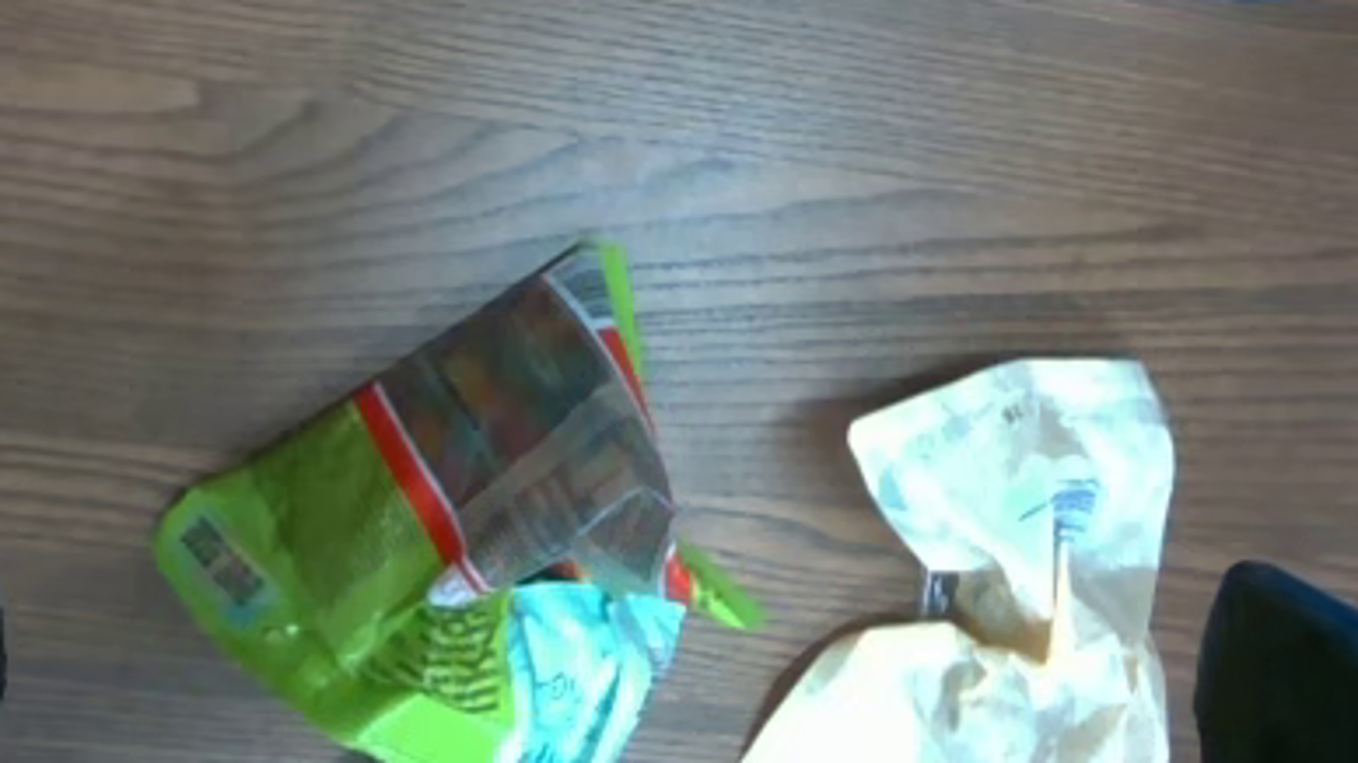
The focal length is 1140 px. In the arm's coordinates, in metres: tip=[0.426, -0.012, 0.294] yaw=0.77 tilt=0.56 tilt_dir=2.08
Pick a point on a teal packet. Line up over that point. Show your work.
Teal packet: at (589, 638)
Where the gripper would land: (442, 401)
Error right in the picture ~ 0.044 m
Error up in the picture ~ -0.069 m
Picture right, in the arm's axes = (cos(yaw), sin(yaw)) = (cos(0.77), sin(0.77)) = (0.718, 0.696)
Picture up, in the arm's axes = (-sin(yaw), cos(yaw)) = (-0.696, 0.718)
Move = error right * picture right + error up * picture up = 0.044 * (0.718, 0.696) + (-0.069) * (-0.696, 0.718) = (0.080, -0.019) m
Goal = tip + move = (0.426, -0.012) + (0.080, -0.019) = (0.506, -0.031) m
Distance to move = sqrt(0.080**2 + (-0.019)**2) = 0.082 m
Lined up to begin with (within 0.02 m)? 0.082 >= 0.02, so no
